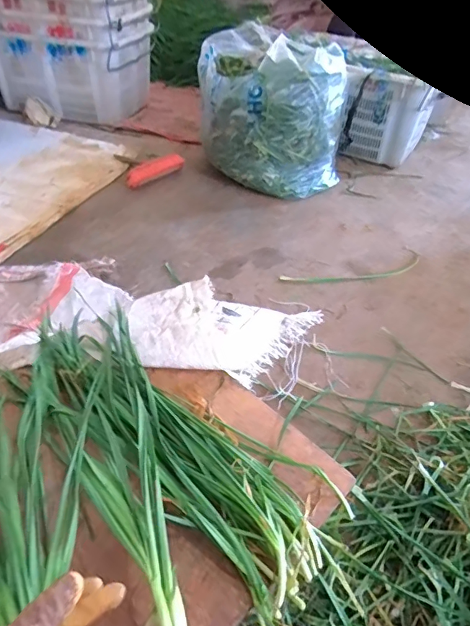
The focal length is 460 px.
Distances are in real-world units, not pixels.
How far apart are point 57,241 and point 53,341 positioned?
3.122 ft

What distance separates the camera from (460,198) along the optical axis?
1.817 m

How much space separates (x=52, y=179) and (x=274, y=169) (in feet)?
2.805

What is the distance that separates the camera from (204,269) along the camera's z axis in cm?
137.1

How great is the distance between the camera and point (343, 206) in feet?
5.557

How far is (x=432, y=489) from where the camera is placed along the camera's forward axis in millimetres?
821

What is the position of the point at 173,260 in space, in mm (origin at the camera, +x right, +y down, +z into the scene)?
(-190, -163, 1418)

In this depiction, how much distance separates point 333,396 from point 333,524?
0.984 feet

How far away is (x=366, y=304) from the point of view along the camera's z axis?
1.300 meters

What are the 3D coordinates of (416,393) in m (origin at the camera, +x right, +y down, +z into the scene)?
(0.411, 0.183, 1.044)

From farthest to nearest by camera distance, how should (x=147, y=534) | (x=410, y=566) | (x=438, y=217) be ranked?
(x=438, y=217) > (x=410, y=566) > (x=147, y=534)

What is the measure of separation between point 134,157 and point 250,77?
0.651m

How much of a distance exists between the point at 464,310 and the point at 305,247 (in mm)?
507

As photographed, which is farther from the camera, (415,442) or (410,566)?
(415,442)

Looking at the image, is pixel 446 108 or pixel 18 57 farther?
pixel 446 108

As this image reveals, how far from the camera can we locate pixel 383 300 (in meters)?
1.315

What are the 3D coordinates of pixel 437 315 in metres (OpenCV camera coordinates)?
(0.559, 0.006, 1.273)

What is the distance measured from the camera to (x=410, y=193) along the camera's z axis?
1.830m

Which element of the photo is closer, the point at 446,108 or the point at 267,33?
the point at 267,33

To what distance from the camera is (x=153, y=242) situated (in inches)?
59.00

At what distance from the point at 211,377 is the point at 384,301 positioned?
842 mm

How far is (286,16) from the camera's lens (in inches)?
98.03

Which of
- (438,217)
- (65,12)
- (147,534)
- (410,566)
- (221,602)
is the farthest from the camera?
(65,12)
